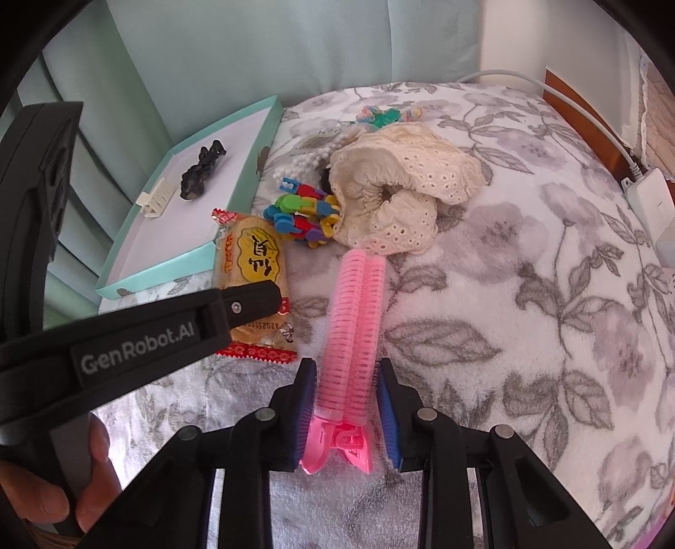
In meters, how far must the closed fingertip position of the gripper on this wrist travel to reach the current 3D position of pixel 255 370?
0.06

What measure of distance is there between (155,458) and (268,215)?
15.2 cm

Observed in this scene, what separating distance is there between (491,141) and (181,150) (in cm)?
47.7

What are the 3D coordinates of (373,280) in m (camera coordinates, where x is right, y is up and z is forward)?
(0.015, 0.008, 0.127)

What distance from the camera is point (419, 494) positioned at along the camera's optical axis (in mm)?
95

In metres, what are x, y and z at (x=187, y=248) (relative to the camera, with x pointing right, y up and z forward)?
(-0.154, 0.048, 0.220)

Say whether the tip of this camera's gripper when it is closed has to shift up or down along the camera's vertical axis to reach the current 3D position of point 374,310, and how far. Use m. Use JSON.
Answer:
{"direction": "up", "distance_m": 0.030}

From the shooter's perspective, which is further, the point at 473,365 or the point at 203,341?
the point at 473,365

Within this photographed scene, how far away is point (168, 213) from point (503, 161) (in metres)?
0.38

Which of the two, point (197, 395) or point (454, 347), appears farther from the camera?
point (197, 395)

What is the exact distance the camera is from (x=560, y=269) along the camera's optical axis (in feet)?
0.39

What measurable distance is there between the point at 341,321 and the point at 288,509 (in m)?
0.11

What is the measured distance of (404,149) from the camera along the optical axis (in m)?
0.12

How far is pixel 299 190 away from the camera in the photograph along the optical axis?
151 millimetres

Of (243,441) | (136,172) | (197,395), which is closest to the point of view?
(243,441)

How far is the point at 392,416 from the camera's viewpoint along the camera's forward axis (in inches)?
3.17

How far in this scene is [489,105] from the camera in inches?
8.30

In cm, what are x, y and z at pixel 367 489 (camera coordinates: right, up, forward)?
(1.2, -9.6, 10.3)

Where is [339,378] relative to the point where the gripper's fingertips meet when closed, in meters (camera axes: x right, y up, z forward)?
(-0.003, 0.001, -0.019)

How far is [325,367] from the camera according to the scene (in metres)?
0.11

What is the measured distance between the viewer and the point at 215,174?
27.1cm

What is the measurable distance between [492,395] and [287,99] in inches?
17.05

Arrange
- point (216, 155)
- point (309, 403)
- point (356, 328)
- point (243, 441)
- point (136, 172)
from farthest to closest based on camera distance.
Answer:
point (136, 172), point (216, 155), point (356, 328), point (309, 403), point (243, 441)

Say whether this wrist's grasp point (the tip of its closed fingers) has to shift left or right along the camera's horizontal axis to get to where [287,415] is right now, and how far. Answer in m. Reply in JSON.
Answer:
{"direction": "left", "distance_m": 0.020}

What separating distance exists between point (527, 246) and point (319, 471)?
0.593ft

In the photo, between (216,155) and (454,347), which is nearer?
(454,347)

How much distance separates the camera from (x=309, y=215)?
0.502ft
